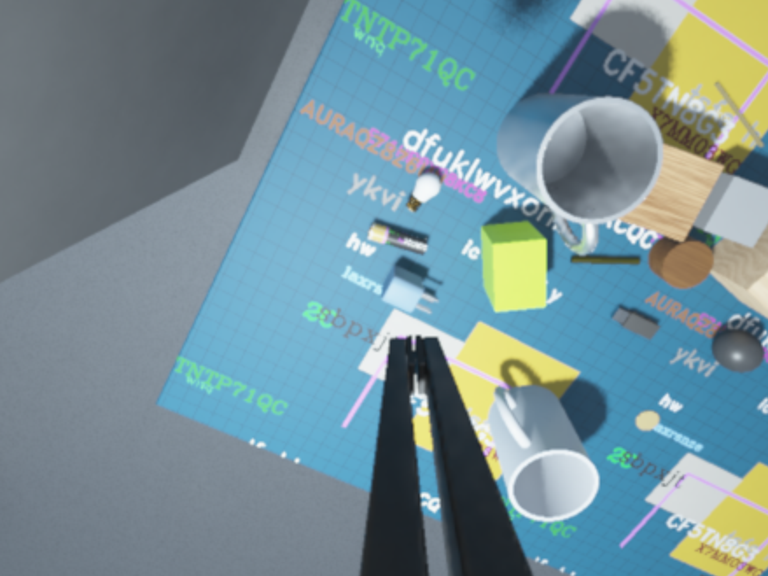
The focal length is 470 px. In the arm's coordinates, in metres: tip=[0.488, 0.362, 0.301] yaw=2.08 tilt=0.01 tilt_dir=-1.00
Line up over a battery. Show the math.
Battery: pixel (397, 238)
Going straight down, the gripper lands at: (399, 192)
Offset right in the image: about -0.001 m
Offset up in the image: about -0.037 m
Image right, in the arm's axes = (cos(yaw), sin(yaw)) = (cos(2.08), sin(2.08)) = (-0.487, 0.873)
Image up, in the arm's axes = (-sin(yaw), cos(yaw)) = (-0.873, -0.487)
Move = offset right * image right + offset up * image up = -0.001 * (-0.487, 0.873) + (-0.037) * (-0.873, -0.487) = (0.033, 0.017) m
Goal = tip + move = (0.488, 0.362) + (0.033, 0.017) = (0.521, 0.379) m
Length of the move = sqrt(0.033^2 + 0.017^2) = 0.037 m
Already lined up (within 0.02 m)? 0.037 >= 0.02, so no
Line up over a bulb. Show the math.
Bulb: pixel (424, 189)
Going straight down, the gripper lands at: (399, 192)
Offset right in the image: about 0.020 m
Offset up in the image: about 0.006 m
Image right, in the arm's axes = (cos(yaw), sin(yaw)) = (cos(2.08), sin(2.08)) = (-0.487, 0.873)
Image up, in the arm's axes = (-sin(yaw), cos(yaw)) = (-0.873, -0.487)
Move = offset right * image right + offset up * image up = 0.020 * (-0.487, 0.873) + 0.006 * (-0.873, -0.487) = (-0.015, 0.015) m
Goal = tip + move = (0.488, 0.362) + (-0.015, 0.015) = (0.473, 0.377) m
Length of the move = sqrt((-0.015)^2 + 0.015^2) = 0.021 m
Already lined up (within 0.02 m)? 0.021 >= 0.02, so no
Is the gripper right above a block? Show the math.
Block: pixel (513, 265)
Going straight down, the gripper lands at: (399, 192)
Offset right in the image: about 0.088 m
Offset up in the image: about -0.047 m
Image right, in the arm's axes = (cos(yaw), sin(yaw)) = (cos(2.08), sin(2.08)) = (-0.487, 0.873)
Image up, in the arm's axes = (-sin(yaw), cos(yaw)) = (-0.873, -0.487)
Move = offset right * image right + offset up * image up = 0.088 * (-0.487, 0.873) + (-0.047) * (-0.873, -0.487) = (-0.002, 0.100) m
Goal = tip + move = (0.488, 0.362) + (-0.002, 0.100) = (0.486, 0.462) m
Length of the move = sqrt((-0.002)^2 + 0.100^2) = 0.100 m
Lined up (within 0.02 m)? 0.100 >= 0.02, so no
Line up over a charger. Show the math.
Charger: pixel (404, 289)
Going straight down, the gripper lands at: (399, 192)
Offset right in the image: about 0.004 m
Offset up in the image: about -0.075 m
Image right, in the arm's axes = (cos(yaw), sin(yaw)) = (cos(2.08), sin(2.08)) = (-0.487, 0.873)
Image up, in the arm's axes = (-sin(yaw), cos(yaw)) = (-0.873, -0.487)
Move = offset right * image right + offset up * image up = 0.004 * (-0.487, 0.873) + (-0.075) * (-0.873, -0.487) = (0.064, 0.040) m
Goal = tip + move = (0.488, 0.362) + (0.064, 0.040) = (0.552, 0.402) m
Length of the move = sqrt(0.064^2 + 0.040^2) = 0.075 m
Already lined up (within 0.02 m)? 0.075 >= 0.02, so no
